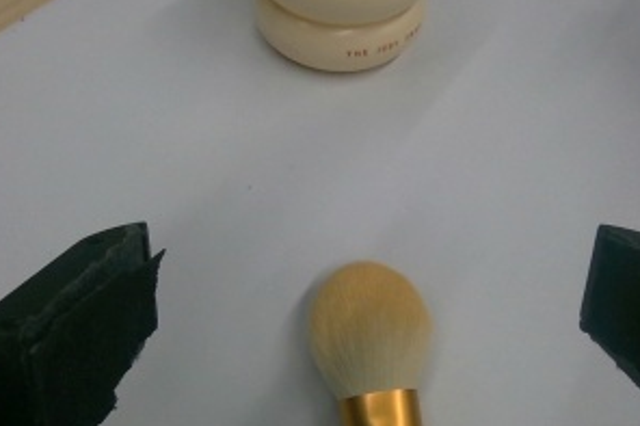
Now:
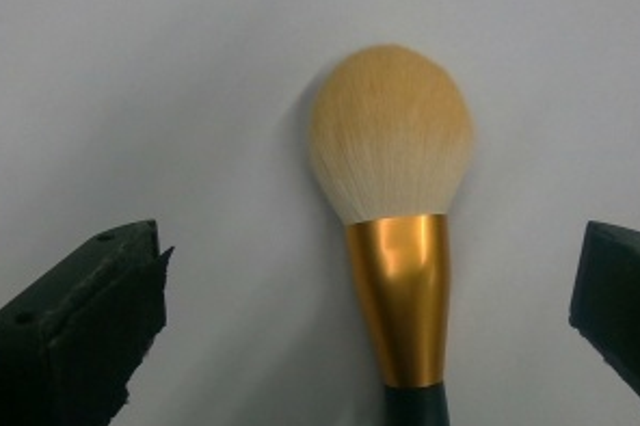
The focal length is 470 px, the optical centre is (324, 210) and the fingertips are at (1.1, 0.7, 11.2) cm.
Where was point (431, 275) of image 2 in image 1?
out of view
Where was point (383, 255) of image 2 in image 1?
[370, 422]
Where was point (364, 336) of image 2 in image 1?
out of view
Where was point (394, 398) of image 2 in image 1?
out of view
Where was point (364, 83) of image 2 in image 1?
[347, 288]
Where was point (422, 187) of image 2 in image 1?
[396, 367]
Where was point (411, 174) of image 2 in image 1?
[387, 357]
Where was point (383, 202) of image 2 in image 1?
[366, 380]
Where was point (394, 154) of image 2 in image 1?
[372, 342]
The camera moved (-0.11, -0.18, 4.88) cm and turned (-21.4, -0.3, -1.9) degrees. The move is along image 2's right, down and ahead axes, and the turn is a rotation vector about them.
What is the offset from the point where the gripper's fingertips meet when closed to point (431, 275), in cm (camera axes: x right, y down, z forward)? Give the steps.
Same point in image 1: out of view, so can't triangulate
Depth: about 12.8 cm
Right of the camera = (x - centre x) * depth / focal length = (431 - 324) * 12.8 / 470 = 2.9 cm
Down from the camera = (y - centre y) * depth / focal length = (275 - 210) * 12.8 / 470 = 1.8 cm
From the fingertips = (right, down, depth) - fingertips = (2.9, 1.8, 12.8) - (1.1, 0.7, 11.2) = (1.8, 1.1, 1.6) cm
Between the fingers? maybe
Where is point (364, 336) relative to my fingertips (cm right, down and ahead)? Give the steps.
Same point in image 1: out of view, so can't triangulate
Depth: about 14.6 cm
Right of the camera = (x - centre x) * depth / focal length = (364 - 324) * 14.6 / 470 = 1.2 cm
Down from the camera = (y - centre y) * depth / focal length = (336 - 210) * 14.6 / 470 = 3.9 cm
From the fingertips = (right, down, depth) - fingertips = (1.2, 3.9, 14.6) - (1.1, 0.7, 11.2) = (0.1, 3.2, 3.4) cm
Between the fingers? no
